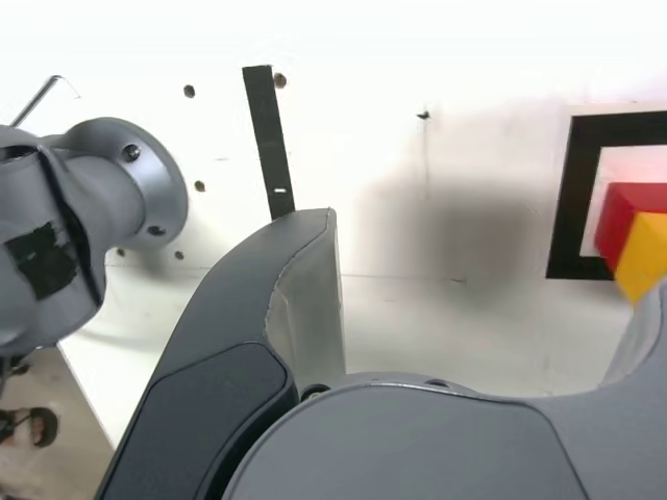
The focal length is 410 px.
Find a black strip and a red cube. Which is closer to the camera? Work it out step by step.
Black strip: at (268, 142), depth ≈ 27.2 cm
Red cube: at (625, 215), depth ≈ 21.2 cm
Depths: 21.2 < 27.2
Answer: red cube
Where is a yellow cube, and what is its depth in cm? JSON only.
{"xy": [648, 255], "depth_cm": 18.9}
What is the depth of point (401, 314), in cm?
31.5
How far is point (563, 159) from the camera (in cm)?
23.5
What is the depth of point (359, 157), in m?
0.263
